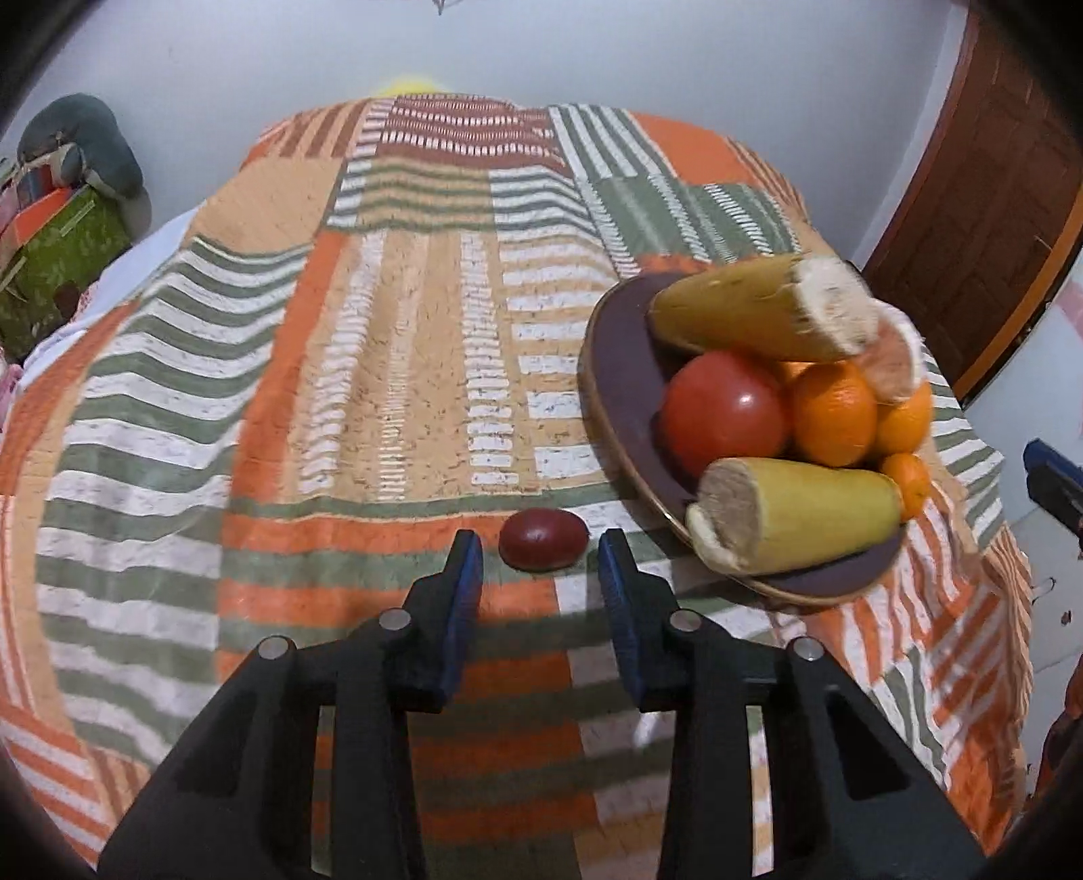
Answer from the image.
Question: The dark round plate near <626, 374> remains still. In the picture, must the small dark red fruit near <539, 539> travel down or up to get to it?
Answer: Up

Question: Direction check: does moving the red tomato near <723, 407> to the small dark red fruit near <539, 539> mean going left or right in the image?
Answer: Left

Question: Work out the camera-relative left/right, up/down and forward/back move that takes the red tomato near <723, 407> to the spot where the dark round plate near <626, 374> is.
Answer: Left 2.5 cm, up 1.6 cm and forward 4.0 cm

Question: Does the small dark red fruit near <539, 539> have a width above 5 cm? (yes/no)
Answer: No

